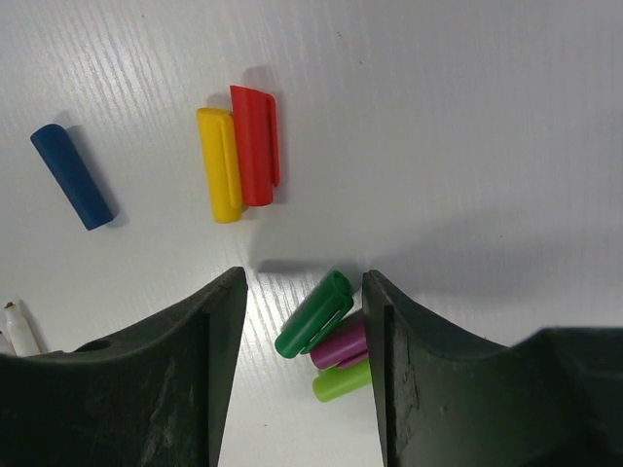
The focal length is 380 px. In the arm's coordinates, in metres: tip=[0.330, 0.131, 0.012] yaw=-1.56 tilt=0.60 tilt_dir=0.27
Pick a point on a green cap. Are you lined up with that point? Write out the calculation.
Green cap: pixel (327, 304)
Spot straight below the gripper: (313, 269)
Offset right in the picture ≈ 0.008 m
Offset up in the picture ≈ -0.010 m
Picture right, in the arm's axes = (cos(yaw), sin(yaw)) = (cos(-1.56), sin(-1.56)) = (0.011, -1.000)
Picture up, in the arm's axes = (-sin(yaw), cos(yaw)) = (1.000, 0.011)
Move = offset right × picture right + offset up × picture up = 0.008 × (0.011, -1.000) + (-0.010) × (1.000, 0.011) = (-0.010, -0.008) m
Target = tip + move = (0.330, 0.131) + (-0.010, -0.008) = (0.320, 0.123) m
Distance to move = √((-0.010)² + (-0.008)²) = 0.013 m
Lined up (within 0.02 m)? 0.013 < 0.02, so yes
